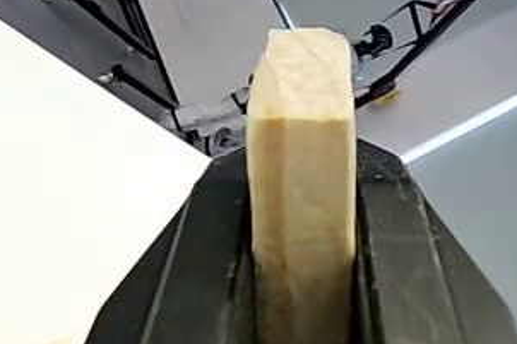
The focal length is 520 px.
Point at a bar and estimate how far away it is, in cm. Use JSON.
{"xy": [295, 110], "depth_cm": 6.3}
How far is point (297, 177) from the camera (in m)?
0.06
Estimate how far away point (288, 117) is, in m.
0.06
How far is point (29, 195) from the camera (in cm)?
39.8
